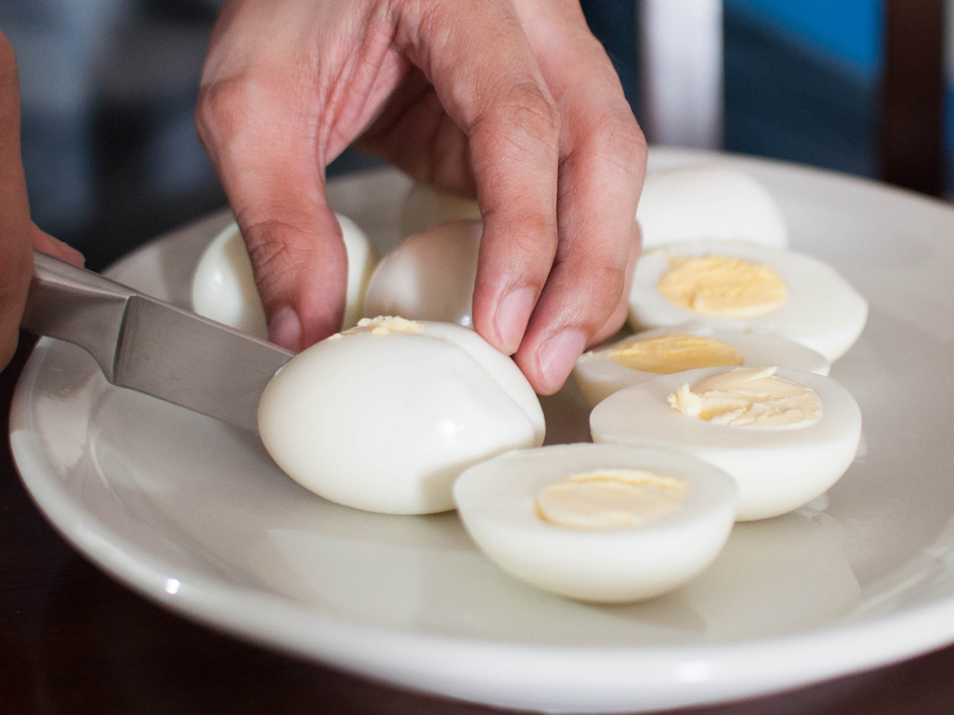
- line length the pale yellow yolk at 749,399 to the metal knife at 152,344: 0.116 metres
- the hard boiled egg at 396,415 depth estimate: 0.240 metres
- point 771,531 depth from viewpoint: 0.242 metres
- the metal knife camera depth: 0.264 metres
- camera depth of the pale yellow yolk at 749,399: 0.255 metres
- camera-to-point 281,298 distance: 0.292 metres
